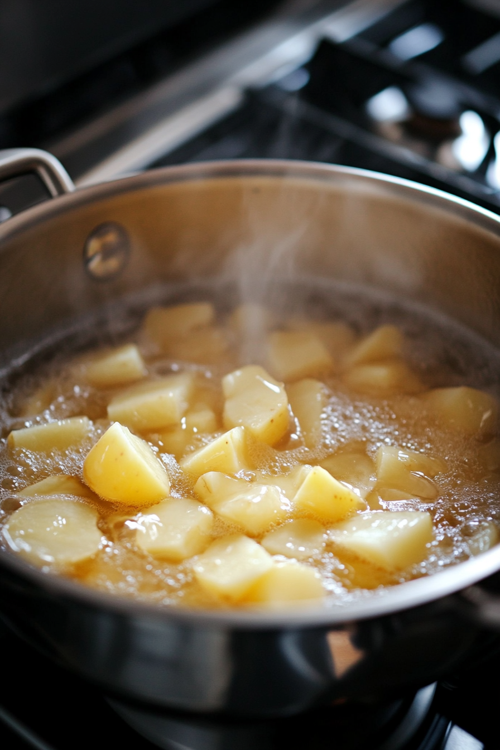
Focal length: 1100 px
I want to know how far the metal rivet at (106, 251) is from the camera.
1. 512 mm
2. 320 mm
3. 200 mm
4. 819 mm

1

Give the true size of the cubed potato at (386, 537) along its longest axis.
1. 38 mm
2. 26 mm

1

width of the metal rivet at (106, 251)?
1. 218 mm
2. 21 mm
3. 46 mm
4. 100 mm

2

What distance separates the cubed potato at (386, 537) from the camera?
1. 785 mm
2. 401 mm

2

